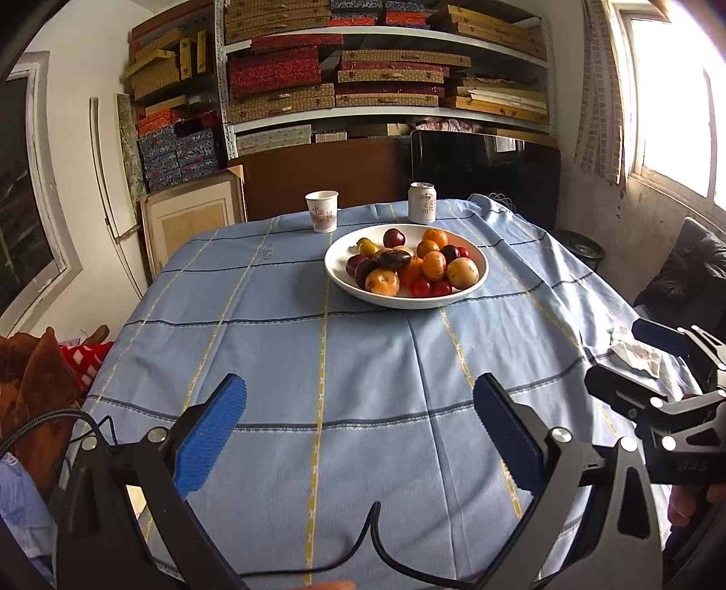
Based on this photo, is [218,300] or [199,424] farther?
[218,300]

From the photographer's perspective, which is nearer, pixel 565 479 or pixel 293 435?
pixel 565 479

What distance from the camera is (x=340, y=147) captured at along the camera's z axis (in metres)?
1.248

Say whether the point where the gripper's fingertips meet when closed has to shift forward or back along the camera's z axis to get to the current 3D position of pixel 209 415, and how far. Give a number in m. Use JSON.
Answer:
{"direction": "back", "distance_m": 0.054}

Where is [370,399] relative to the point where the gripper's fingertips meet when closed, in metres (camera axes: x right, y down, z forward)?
(0.011, 0.064, 0.132)

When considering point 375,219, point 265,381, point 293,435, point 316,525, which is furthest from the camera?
point 375,219

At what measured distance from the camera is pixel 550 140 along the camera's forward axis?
1222mm

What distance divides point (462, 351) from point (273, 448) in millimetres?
229

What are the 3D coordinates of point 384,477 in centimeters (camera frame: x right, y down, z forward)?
(2.1, 14.6, 19.6)

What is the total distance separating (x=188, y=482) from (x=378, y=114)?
1508mm

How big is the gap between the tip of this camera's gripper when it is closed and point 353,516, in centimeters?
13.7

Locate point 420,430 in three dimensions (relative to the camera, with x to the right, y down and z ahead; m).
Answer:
(0.056, 0.119, 0.230)

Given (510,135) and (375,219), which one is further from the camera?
(510,135)

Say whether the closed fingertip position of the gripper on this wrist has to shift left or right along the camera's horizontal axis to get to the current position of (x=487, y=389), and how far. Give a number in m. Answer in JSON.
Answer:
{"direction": "right", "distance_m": 0.049}

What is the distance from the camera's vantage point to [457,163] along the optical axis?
1.243 metres

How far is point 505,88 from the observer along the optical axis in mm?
1091

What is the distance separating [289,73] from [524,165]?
4.336ft

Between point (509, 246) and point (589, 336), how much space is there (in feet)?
0.828

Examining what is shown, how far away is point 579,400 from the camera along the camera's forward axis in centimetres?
21.5

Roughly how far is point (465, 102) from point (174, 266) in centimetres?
147.5

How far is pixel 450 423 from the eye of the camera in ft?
0.762

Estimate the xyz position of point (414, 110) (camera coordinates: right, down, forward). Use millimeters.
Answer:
(286, -976, 1186)

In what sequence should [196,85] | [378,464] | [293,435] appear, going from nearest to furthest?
[378,464], [293,435], [196,85]

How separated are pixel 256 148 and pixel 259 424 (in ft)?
4.634

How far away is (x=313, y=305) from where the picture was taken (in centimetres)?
39.2

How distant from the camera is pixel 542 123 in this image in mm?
1177

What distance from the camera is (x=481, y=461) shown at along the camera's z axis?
0.194m
